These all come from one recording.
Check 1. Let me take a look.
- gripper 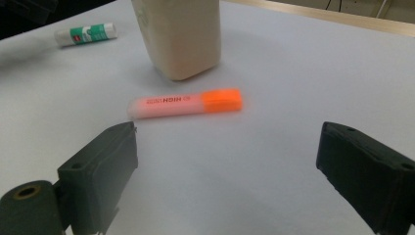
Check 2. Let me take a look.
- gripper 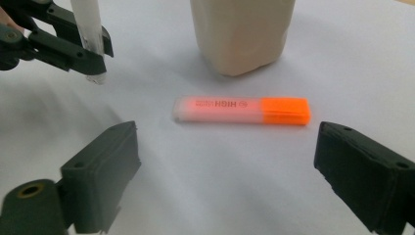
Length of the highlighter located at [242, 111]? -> Around 11.8 cm
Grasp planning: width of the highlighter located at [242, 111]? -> Around 2.2 cm
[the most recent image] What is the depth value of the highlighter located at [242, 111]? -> Around 18.6 cm
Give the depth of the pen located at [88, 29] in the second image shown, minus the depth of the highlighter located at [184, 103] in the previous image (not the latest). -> -8.5 cm
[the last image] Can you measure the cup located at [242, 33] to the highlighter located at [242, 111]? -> Around 6.7 cm
